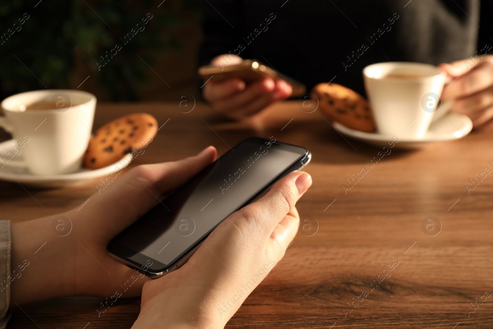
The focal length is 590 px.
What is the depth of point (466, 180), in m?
0.517
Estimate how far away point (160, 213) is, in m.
0.435
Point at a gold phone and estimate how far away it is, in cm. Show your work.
Pixel: (249, 74)
Endpoints: (199, 68), (304, 84)
Span in pixels = √((304 - 199)² + (84 - 68)²) = 106 px
Actual span ≈ 11.3 cm
Distance = focal length × actual span / span in pixels = 590 × 11.3 / 106 = 62.9 cm
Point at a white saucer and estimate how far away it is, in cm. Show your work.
Pixel: (432, 135)
Endpoints: (336, 129), (472, 128)
Span in pixels = √((472 - 336)² + (129 - 128)²) = 136 px
Actual span ≈ 13.6 cm
Distance = focal length × actual span / span in pixels = 590 × 13.6 / 136 = 59.0 cm
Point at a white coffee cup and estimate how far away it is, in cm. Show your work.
Pixel: (405, 97)
Endpoints: (364, 77), (445, 113)
Span in pixels = √((445 - 364)² + (113 - 77)²) = 89 px
Actual span ≈ 8.7 cm
Distance = focal length × actual span / span in pixels = 590 × 8.7 / 89 = 57.7 cm
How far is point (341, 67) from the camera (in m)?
0.849
